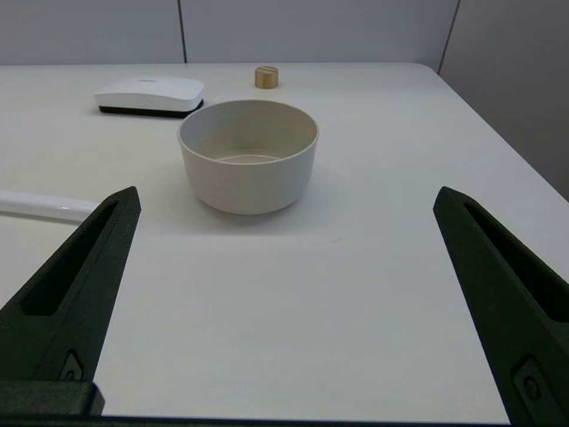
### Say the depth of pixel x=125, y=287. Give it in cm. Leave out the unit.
22.0

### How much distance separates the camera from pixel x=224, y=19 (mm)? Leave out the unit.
556

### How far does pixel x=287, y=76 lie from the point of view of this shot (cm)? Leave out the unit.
54.3

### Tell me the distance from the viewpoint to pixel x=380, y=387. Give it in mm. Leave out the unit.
181

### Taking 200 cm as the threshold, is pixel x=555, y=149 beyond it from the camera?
No.

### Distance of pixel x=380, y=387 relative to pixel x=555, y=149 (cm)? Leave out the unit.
70.6

